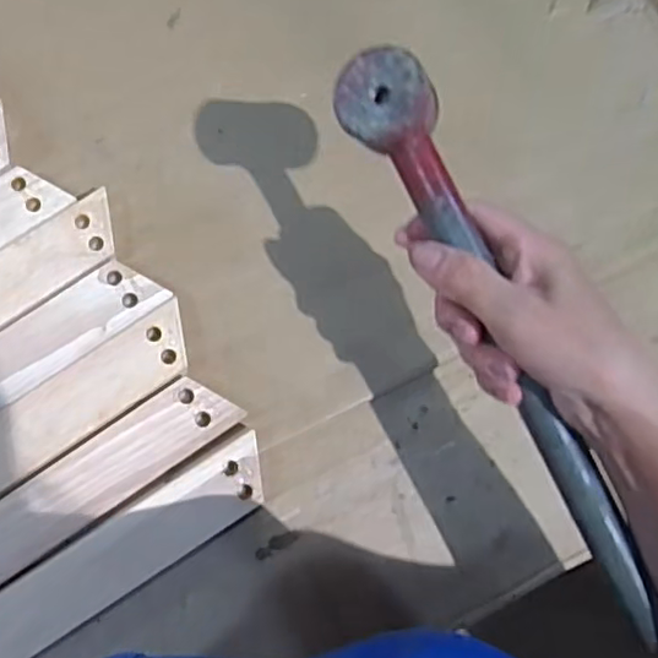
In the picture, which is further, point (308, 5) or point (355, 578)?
point (308, 5)

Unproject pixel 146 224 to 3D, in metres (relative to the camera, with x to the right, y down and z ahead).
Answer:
(-0.127, -0.071, 0.483)

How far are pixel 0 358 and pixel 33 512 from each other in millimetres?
98

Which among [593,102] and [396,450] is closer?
[396,450]

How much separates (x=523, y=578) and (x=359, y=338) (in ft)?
0.611

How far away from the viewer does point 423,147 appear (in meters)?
0.370

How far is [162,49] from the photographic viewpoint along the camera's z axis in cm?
50.8

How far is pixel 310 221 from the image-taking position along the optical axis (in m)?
0.499

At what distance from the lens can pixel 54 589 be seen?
40.3 cm

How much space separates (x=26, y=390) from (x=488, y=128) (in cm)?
38.0

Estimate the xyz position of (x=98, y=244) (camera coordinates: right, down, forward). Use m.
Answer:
(-0.152, -0.055, 0.454)

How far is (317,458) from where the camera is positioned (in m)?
0.479

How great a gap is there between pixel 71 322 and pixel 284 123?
205 mm

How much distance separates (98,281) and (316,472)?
18.9 centimetres

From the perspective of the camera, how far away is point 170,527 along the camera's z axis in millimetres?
431

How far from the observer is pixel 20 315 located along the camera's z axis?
43.3 cm

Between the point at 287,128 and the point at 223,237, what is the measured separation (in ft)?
0.295

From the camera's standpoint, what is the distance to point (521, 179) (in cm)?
56.5

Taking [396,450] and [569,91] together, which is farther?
[569,91]

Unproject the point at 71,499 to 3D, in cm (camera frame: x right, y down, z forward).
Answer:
(-15.7, 10.4, 41.5)

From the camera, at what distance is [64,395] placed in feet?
1.406
